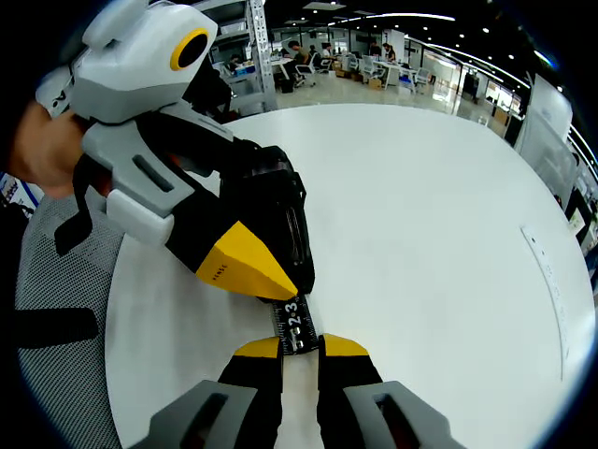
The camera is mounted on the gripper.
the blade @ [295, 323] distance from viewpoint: 11 centimetres
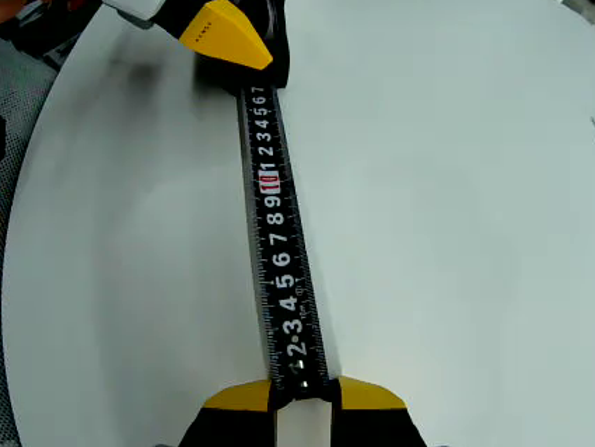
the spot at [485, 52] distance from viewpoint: 20 centimetres
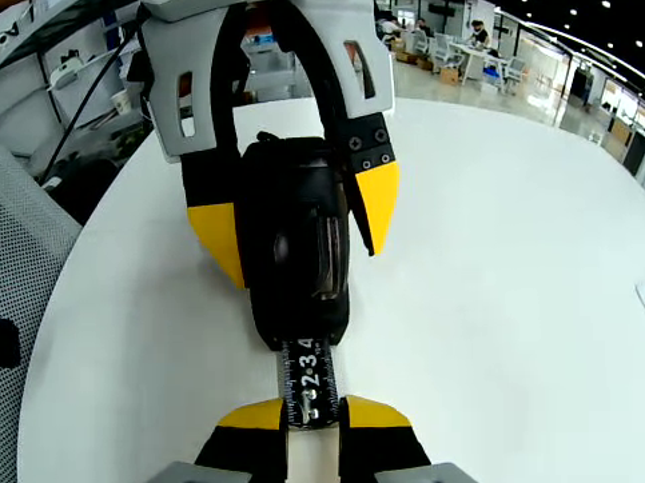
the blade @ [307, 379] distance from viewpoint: 12 centimetres
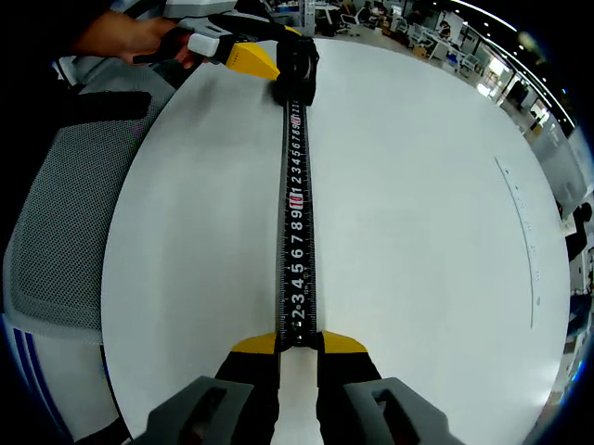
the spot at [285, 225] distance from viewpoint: 13 centimetres
